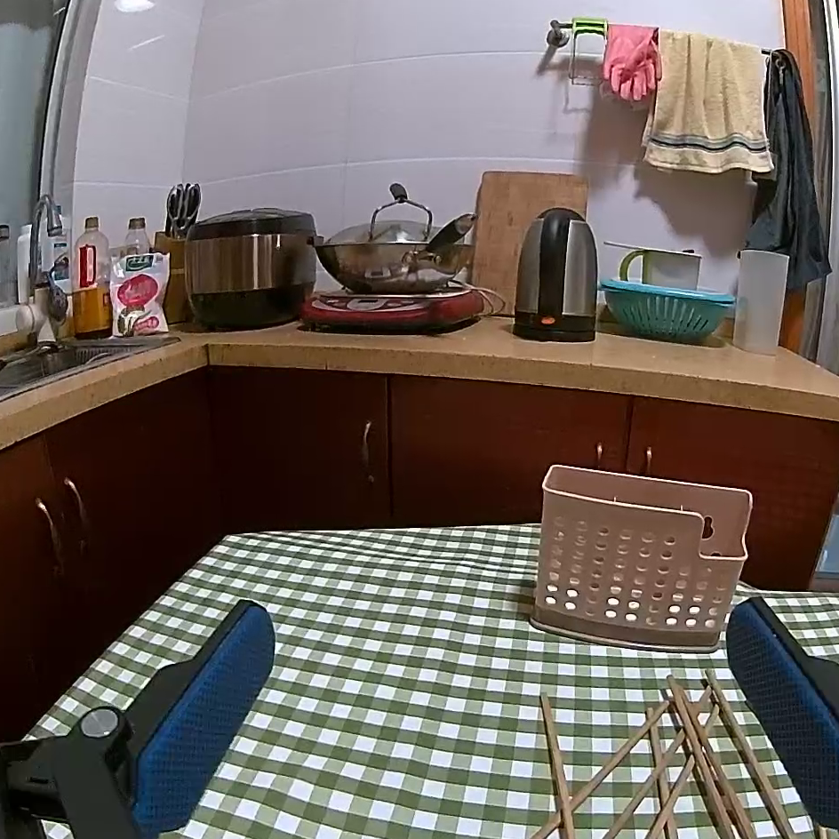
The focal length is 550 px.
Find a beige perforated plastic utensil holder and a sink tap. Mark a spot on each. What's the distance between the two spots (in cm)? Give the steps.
Beige perforated plastic utensil holder: pixel (643, 559), depth: about 44.5 cm
Sink tap: pixel (55, 310), depth: about 85.1 cm
Offset across the image: about 114.0 cm
Depth offset = 85.1 - 44.5 = 40.6 cm
Total distance = sqrt(offset across the image^2 + depth offset^2) = sqrt(114.0^2 + 40.6^2) = 121.0 cm
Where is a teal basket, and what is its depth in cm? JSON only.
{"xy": [662, 314], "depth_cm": 99.9}
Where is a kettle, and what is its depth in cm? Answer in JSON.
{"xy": [558, 246], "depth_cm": 85.3}
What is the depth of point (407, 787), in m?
0.32
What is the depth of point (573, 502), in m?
0.45
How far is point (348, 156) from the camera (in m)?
1.24
